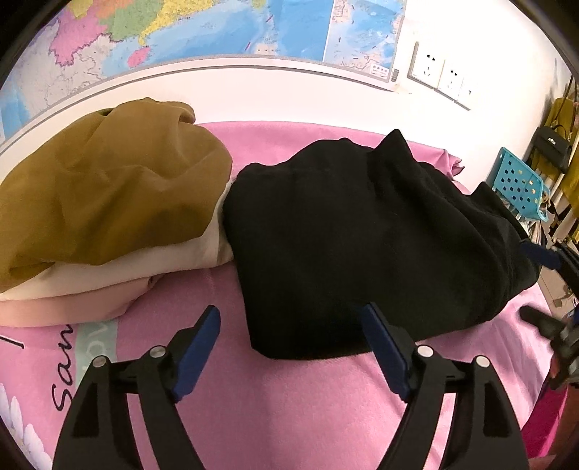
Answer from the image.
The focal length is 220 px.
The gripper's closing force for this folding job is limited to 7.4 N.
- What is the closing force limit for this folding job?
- 7.4 N
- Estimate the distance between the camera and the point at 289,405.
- About 120 millimeters.
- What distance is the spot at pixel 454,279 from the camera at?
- About 151 millimeters.
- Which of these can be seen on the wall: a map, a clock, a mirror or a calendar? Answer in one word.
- Map
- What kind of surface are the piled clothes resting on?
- A pink cloth-covered surface
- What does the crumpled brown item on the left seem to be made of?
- It seems to be made of soft fabric.
